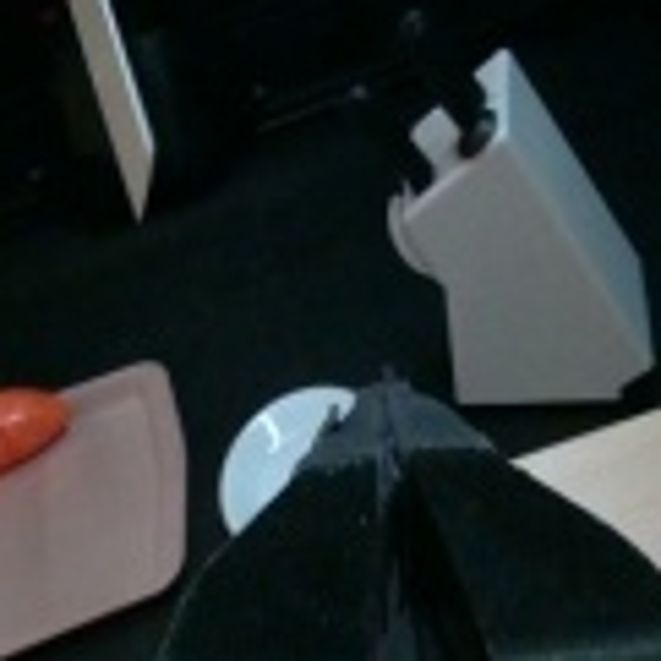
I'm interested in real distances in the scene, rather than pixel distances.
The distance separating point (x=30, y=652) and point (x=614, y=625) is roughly 17.0 inches.
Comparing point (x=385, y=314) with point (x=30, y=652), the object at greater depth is point (x=385, y=314).
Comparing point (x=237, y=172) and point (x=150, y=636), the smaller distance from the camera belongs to point (x=150, y=636).
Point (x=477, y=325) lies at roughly 18.4 inches from the camera.
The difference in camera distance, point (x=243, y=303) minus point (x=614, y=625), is 21.2 inches.
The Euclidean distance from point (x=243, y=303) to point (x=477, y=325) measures 8.2 inches.
